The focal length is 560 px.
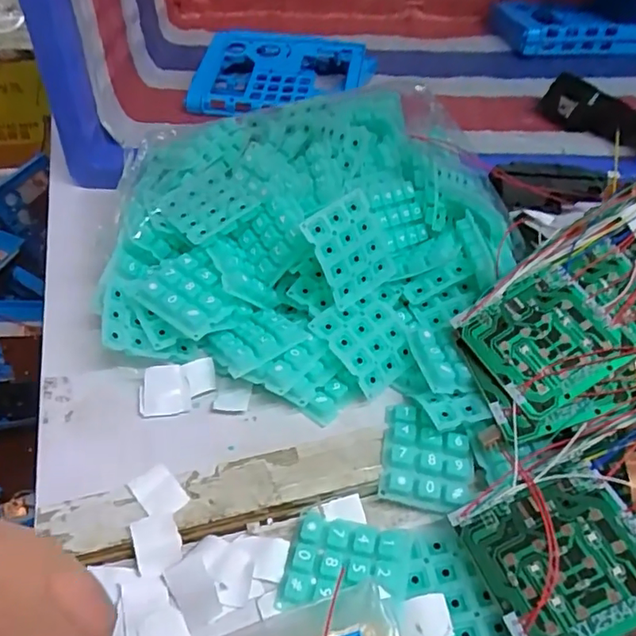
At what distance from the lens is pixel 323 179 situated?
0.375m

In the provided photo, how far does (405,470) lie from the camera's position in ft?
0.985

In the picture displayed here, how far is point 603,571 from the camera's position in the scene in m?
0.238

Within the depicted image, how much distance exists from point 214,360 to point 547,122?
428 millimetres

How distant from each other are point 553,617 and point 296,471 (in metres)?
0.135

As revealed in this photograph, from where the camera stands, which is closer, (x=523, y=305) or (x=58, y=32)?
(x=523, y=305)

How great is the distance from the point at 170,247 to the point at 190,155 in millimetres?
77

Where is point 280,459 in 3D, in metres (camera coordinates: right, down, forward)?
(-0.021, 0.077, 0.304)

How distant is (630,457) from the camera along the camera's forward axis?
0.259m

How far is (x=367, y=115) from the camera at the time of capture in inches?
16.99

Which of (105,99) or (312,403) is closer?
(312,403)

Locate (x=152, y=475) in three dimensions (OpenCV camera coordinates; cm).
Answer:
(-8.6, 8.2, 28.9)

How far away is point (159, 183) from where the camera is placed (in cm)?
39.1

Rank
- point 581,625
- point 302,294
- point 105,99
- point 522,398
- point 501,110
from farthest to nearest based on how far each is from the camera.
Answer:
point 501,110
point 105,99
point 302,294
point 522,398
point 581,625

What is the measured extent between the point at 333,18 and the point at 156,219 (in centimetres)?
54.2

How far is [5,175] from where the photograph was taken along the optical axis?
90.2 cm

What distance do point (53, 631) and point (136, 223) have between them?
0.819 feet

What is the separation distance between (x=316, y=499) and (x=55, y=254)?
26.9 cm

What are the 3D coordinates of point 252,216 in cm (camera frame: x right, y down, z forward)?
(-4.2, -6.6, 35.8)

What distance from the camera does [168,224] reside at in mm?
362

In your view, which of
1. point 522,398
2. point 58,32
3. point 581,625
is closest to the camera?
point 581,625

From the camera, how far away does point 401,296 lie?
1.195ft

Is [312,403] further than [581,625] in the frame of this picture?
Yes
